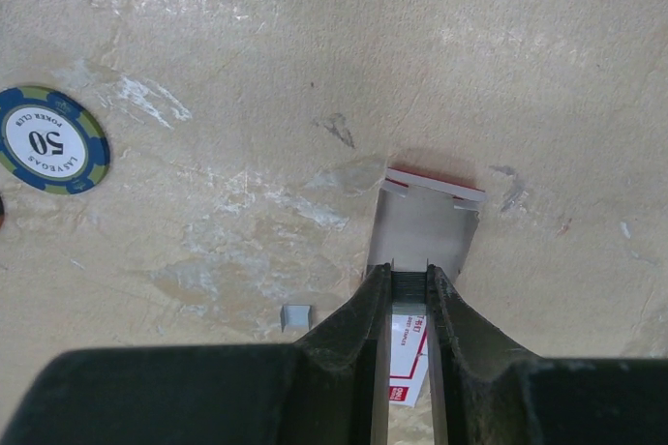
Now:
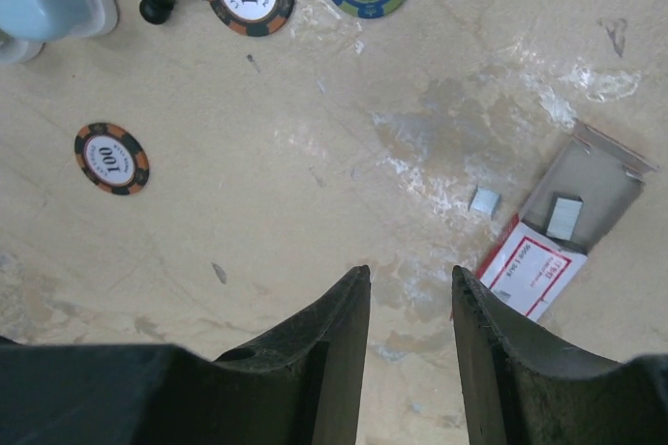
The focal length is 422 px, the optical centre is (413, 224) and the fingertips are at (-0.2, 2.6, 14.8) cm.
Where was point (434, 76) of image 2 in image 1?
[182, 222]
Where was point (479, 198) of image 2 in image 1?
[292, 315]
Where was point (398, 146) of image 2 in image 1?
[186, 293]
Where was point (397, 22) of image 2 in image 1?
[116, 185]
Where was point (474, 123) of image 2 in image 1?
[247, 251]
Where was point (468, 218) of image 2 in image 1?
[289, 335]
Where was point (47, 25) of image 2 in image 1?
out of view
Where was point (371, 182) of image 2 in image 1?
[180, 331]
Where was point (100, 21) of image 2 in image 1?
out of view
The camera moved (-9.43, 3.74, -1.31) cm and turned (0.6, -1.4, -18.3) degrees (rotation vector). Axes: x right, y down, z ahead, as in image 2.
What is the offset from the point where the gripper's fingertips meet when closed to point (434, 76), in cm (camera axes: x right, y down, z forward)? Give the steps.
Match in image 1: (182, 222)
Lens distortion: small
With the camera's turn undone = (182, 222) rotated by (-0.6, 1.4, 18.3) degrees = (207, 157)
Parallax in x = 207 - 434 = -227 px
Pixels from centre = 207 - 413 = -206 px
Depth = (focal length · move right - pixels from centre · move ahead) / parallax = (422 · (-9.43) - (-206) · (-1.31)) / (-227) = (-3979.46 - 269.86) / (-227) = -4249.32 / (-227) = 18.7 cm
Right of the camera = (x - centre x) · depth / focal length = (434 - 413) · 18.7 / 422 = 0.9 cm
Down from the camera = (y - centre y) · depth / focal length = (76 - 224) · 18.7 / 422 = -6.6 cm
Offset = (right, down, depth) - fingertips = (0.9, -6.6, 18.7) - (-0.2, 2.6, 14.8) = (1.1, -9.2, 3.9) cm
Between the fingers? no
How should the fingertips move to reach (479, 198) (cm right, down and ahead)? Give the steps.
Match in image 1: (292, 315)
Lens distortion: small
With the camera's turn undone = (292, 315) rotated by (-0.6, 1.4, 18.3) degrees = (280, 278)
Parallax in x = 280 - 479 = -199 px
Pixels from centre = 280 - 413 = -133 px
Depth = (focal length · move right - pixels from centre · move ahead) / parallax = (422 · (-9.43) - (-133) · (-1.31)) / (-199) = (-3979.46 - 174.23) / (-199) = -4153.69 / (-199) = 20.9 cm
Right of the camera = (x - centre x) · depth / focal length = (479 - 413) · 20.9 / 422 = 3.3 cm
Down from the camera = (y - centre y) · depth / focal length = (198 - 224) · 20.9 / 422 = -1.3 cm
Offset = (right, down, depth) - fingertips = (3.3, -1.3, 20.9) - (-0.2, 2.6, 14.8) = (3.5, -3.9, 6.1) cm
Between the fingers? no
